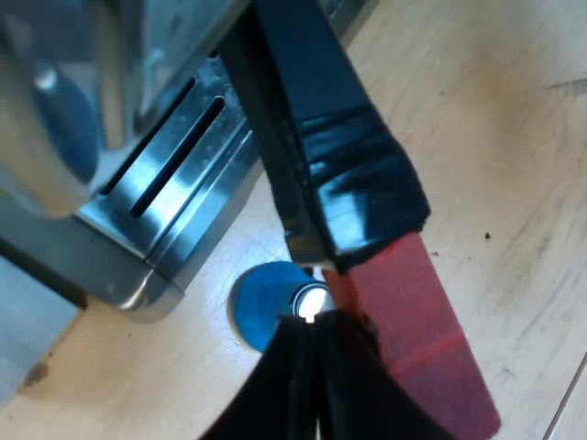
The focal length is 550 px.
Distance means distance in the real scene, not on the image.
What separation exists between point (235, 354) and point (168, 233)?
0.278 ft

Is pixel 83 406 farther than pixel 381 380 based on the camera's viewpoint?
Yes

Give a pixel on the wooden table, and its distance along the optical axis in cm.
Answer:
(495, 137), 36.2 cm

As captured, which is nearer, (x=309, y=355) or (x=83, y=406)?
(x=309, y=355)

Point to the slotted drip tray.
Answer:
(174, 174)

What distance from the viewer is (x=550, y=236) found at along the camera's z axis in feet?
1.200

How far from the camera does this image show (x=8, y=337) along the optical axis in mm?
217

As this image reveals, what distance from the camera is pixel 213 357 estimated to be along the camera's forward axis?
28.9cm

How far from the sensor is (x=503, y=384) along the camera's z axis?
0.340 m

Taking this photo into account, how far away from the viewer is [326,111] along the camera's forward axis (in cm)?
11.2

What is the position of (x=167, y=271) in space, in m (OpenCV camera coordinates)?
(-0.058, 0.017, 0.243)

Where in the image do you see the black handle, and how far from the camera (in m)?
(321, 137), 0.110 m

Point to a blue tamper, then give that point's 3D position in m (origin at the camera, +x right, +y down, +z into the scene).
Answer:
[257,306], at (-0.022, 0.036, 0.276)

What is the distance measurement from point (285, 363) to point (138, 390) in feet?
0.674

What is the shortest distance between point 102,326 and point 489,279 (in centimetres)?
22.7

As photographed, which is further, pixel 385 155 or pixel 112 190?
pixel 112 190

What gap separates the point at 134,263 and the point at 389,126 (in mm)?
181

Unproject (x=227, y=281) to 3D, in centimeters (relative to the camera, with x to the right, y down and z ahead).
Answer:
(-3.9, 2.6, 29.6)

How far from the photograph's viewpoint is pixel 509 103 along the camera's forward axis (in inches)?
14.54

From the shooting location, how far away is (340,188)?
110 mm

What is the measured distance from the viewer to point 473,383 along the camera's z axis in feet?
0.373
